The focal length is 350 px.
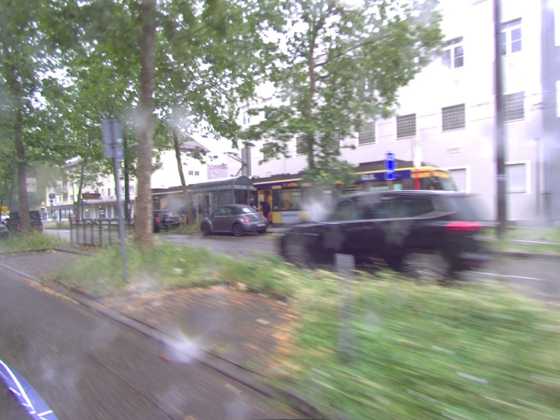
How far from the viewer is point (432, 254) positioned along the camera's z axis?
5660mm

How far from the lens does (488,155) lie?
64.3ft

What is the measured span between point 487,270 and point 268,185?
53.0ft

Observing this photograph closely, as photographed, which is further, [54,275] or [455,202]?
[54,275]

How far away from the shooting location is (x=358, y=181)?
16.6m

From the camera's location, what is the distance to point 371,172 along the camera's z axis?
1613cm

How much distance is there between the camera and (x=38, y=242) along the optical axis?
43.5ft

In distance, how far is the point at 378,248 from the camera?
635 cm

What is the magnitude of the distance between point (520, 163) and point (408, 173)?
8615mm

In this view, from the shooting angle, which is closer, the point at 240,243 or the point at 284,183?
the point at 240,243

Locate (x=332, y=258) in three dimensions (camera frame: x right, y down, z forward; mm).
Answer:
(1061, 936, 6951)

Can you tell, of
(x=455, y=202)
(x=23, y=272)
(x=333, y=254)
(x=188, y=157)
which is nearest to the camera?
(x=455, y=202)

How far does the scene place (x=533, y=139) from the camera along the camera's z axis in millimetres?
18165

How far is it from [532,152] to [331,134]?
12.6m

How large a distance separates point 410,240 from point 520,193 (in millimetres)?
16879

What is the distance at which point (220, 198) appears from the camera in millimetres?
20413

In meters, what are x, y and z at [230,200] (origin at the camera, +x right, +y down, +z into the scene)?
(-2.79, -0.51, 19.79)

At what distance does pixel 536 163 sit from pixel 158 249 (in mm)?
19611

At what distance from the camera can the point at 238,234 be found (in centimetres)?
1628

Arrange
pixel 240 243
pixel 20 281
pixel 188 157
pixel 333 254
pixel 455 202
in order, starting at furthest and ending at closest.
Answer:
pixel 188 157 → pixel 240 243 → pixel 20 281 → pixel 333 254 → pixel 455 202

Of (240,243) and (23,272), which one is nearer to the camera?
(23,272)

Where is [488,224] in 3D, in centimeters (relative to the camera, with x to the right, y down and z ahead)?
(321, 22, 523)

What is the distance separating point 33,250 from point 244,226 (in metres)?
7.77
